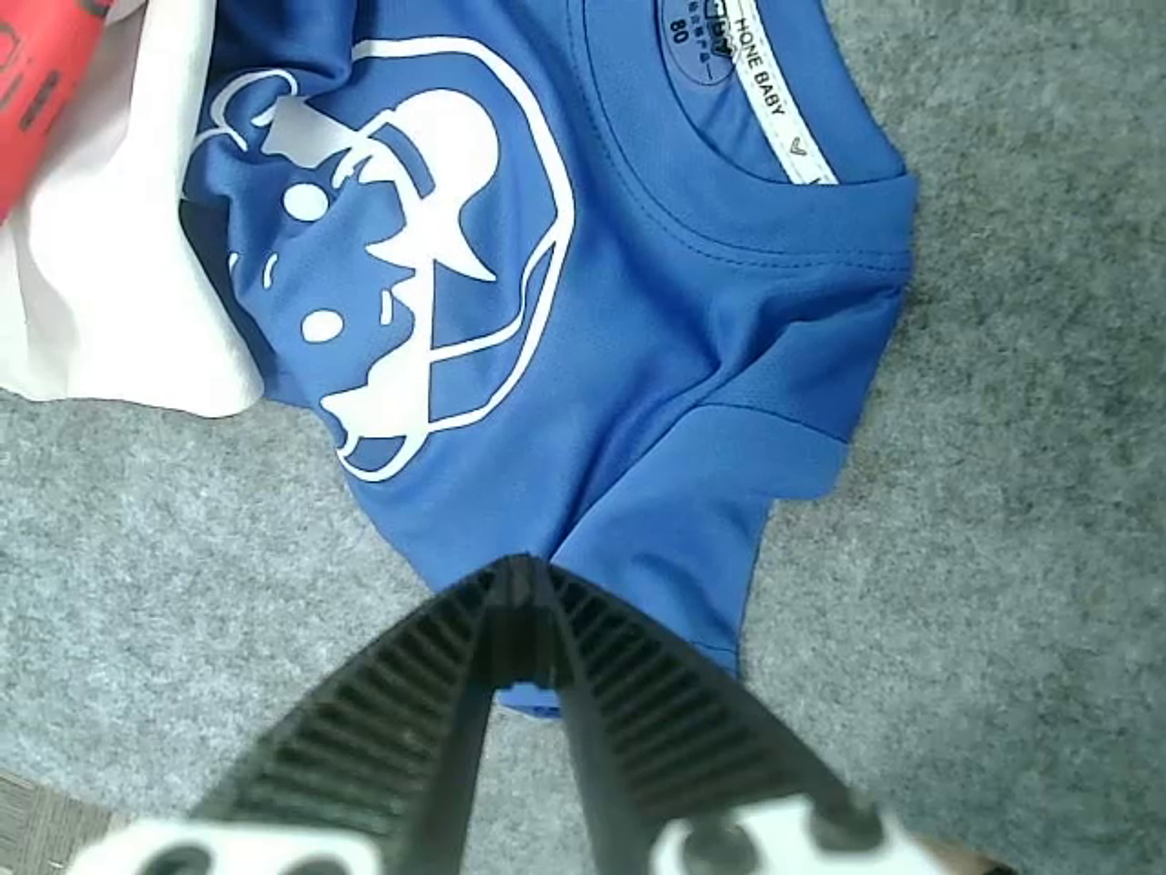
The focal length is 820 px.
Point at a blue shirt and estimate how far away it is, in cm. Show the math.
Location: (569, 254)
Opposite edges: (245, 333), (889, 333)
Span in pixels = 889 - 245 = 644 px
Real span ~ 18.0 cm
Depth = focal length * real span / span in pixels = 820 * 18.0 / 644 = 22.9 cm
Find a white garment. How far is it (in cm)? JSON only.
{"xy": [112, 310], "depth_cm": 23.2}
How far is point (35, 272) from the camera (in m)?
0.23
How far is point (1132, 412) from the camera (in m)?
0.23
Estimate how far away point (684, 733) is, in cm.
9.1
